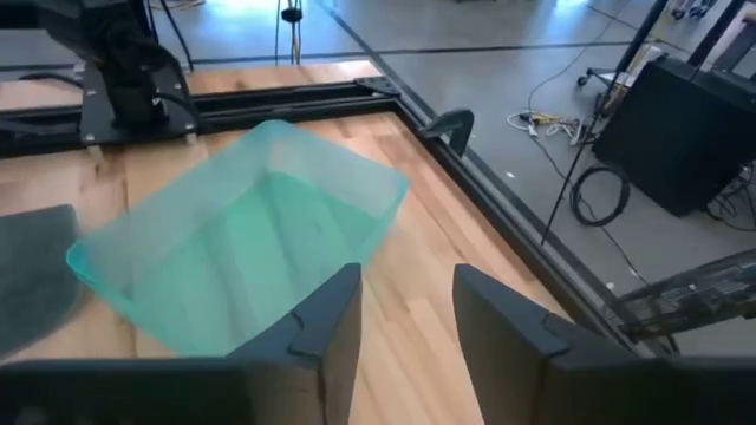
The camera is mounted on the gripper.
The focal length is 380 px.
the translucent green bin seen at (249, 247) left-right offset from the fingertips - Left: 142 mm
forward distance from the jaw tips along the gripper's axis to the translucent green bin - 262 mm
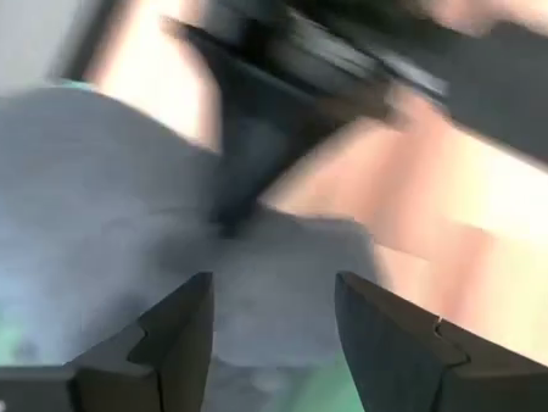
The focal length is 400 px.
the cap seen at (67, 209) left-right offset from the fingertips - Left: 91 mm
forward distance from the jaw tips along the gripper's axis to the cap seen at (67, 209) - 78 mm
